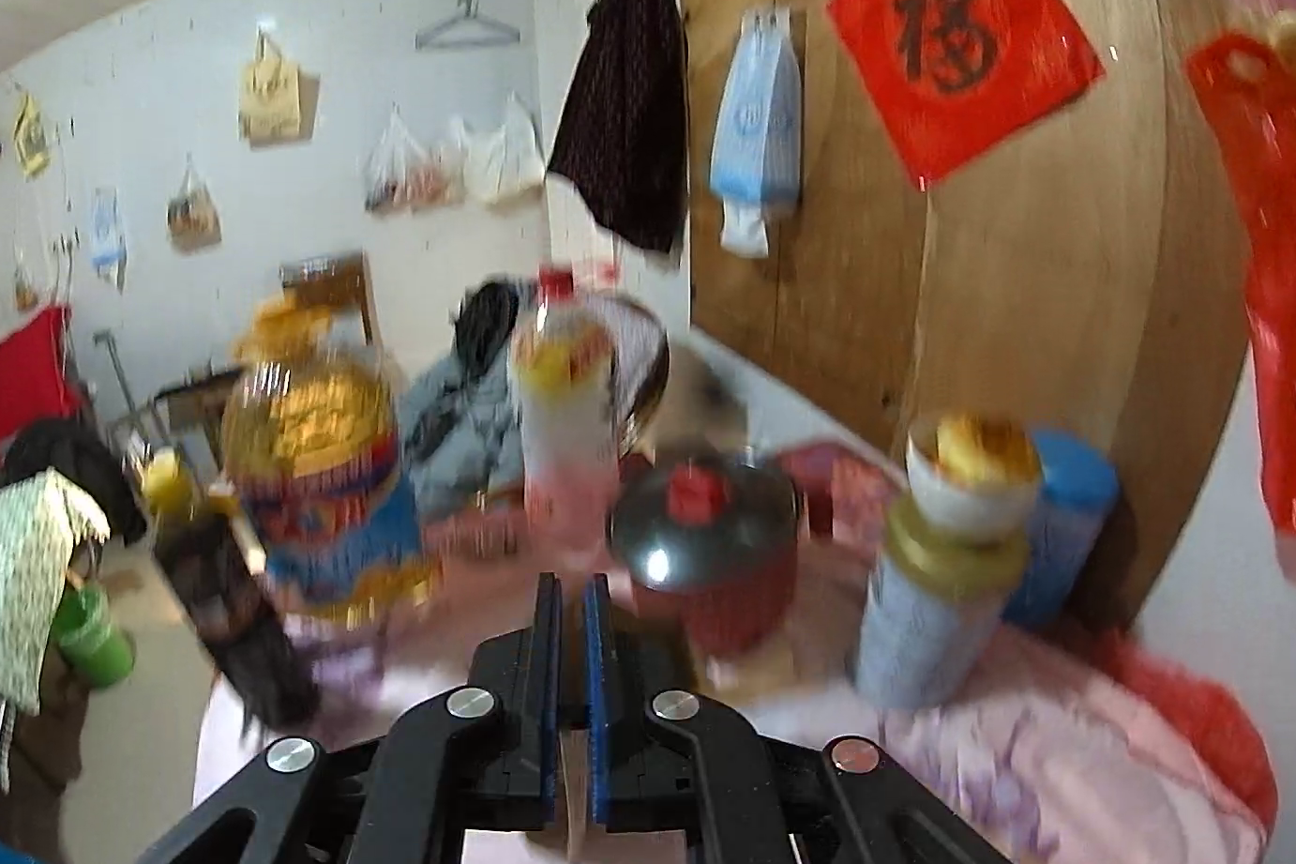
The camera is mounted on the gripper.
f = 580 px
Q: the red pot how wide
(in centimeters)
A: 15.8
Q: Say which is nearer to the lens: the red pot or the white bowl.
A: white bowl
